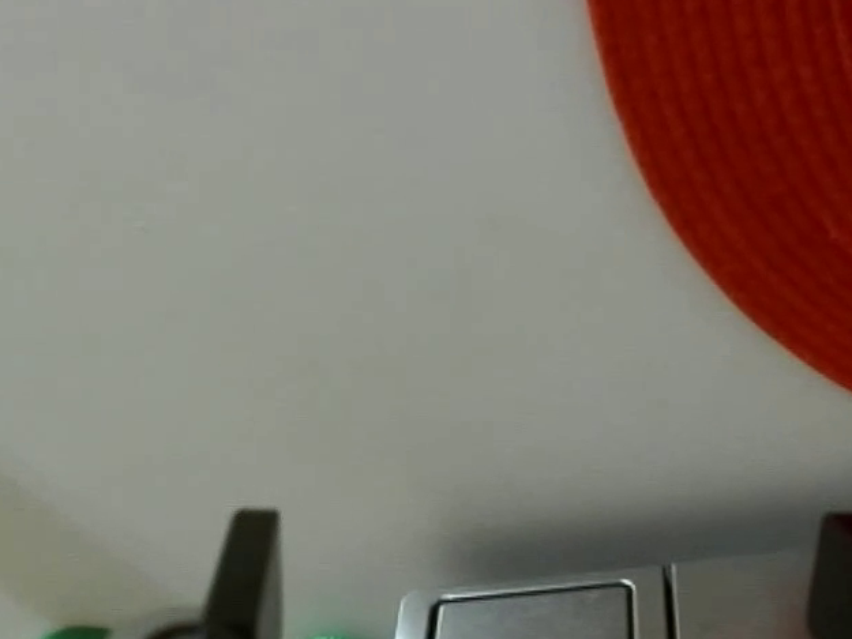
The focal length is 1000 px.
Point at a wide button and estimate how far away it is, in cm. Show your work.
Location: (533, 627)
Edges: (430, 635), (632, 621)
Span in the image = sqrt((632 - 430)^2 + (635 - 621)^2) = 202 px
Actual span ≈ 6.3 cm
Depth = focal length * actual span / span in the image = 1000 * 6.3 / 202 = 31.2 cm
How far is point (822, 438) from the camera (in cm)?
29.4
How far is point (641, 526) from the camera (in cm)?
33.5
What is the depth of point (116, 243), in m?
0.286
